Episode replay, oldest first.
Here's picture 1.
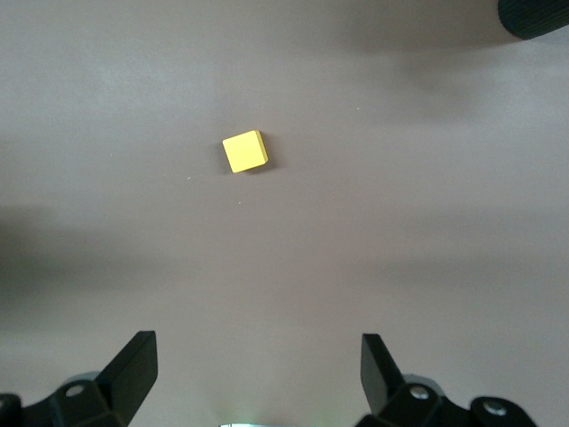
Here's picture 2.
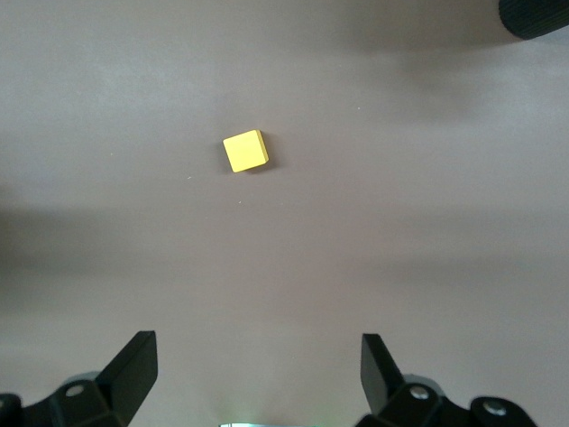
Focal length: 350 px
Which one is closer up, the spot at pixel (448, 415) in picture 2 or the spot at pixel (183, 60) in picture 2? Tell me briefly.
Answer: Going with the spot at pixel (448, 415) in picture 2.
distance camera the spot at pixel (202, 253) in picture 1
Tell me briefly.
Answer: About 58.8 centimetres from the camera.
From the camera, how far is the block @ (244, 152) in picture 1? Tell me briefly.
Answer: About 49.8 centimetres.
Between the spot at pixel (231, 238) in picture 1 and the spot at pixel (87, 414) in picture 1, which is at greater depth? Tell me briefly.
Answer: The spot at pixel (231, 238) in picture 1 is further.
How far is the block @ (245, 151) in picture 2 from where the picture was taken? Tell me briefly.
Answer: Maybe 49.8 centimetres.
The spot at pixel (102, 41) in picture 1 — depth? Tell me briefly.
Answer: 51.9 centimetres, roughly.
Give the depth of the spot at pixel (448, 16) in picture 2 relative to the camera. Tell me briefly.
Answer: Depth: 48.5 centimetres.
